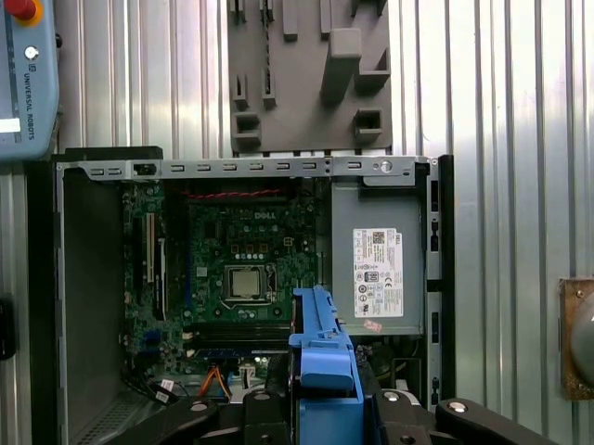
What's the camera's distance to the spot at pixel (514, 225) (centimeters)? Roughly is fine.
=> 47
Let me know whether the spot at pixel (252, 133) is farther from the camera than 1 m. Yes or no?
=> no
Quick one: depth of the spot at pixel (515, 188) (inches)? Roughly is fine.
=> 19
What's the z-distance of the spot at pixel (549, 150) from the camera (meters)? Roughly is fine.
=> 0.47
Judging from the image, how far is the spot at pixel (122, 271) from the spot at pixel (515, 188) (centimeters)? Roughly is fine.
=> 52
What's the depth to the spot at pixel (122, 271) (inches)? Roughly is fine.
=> 18
